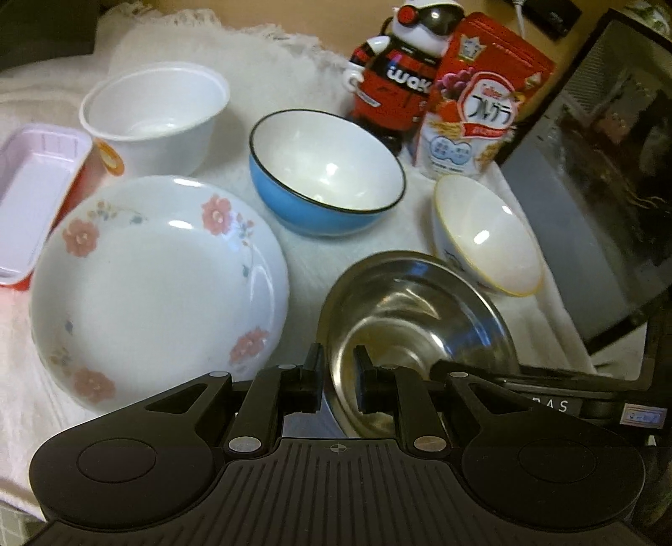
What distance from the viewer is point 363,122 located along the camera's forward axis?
0.387m

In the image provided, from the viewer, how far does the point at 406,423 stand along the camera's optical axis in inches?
2.65

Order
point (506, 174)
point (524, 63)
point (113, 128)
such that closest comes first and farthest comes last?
point (113, 128), point (524, 63), point (506, 174)

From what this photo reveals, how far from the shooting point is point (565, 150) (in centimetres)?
35.9

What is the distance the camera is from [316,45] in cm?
36.2

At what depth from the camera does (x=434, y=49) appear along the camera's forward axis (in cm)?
27.1

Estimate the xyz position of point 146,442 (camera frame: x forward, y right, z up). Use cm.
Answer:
(5.3, -4.2, -3.7)

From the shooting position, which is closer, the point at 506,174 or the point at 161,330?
the point at 161,330

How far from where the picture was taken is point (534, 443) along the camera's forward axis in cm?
5.2

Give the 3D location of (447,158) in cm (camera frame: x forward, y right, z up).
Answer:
(37.4, 14.8, 15.6)

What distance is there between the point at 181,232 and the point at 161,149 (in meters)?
0.071

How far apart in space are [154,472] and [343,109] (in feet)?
1.545

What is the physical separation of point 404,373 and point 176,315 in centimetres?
16.9

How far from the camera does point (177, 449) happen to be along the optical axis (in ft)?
0.175

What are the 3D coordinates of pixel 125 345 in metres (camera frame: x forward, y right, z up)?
(0.175, -0.142, -0.046)

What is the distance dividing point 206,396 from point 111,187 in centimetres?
21.3

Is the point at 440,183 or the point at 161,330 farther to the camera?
the point at 440,183

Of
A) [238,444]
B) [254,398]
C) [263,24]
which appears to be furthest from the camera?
[263,24]

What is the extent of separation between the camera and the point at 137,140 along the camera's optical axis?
184 millimetres

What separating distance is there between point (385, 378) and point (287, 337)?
5.33 inches

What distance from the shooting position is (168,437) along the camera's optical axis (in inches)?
2.23

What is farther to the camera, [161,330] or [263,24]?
[263,24]

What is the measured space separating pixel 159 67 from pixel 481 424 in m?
0.380
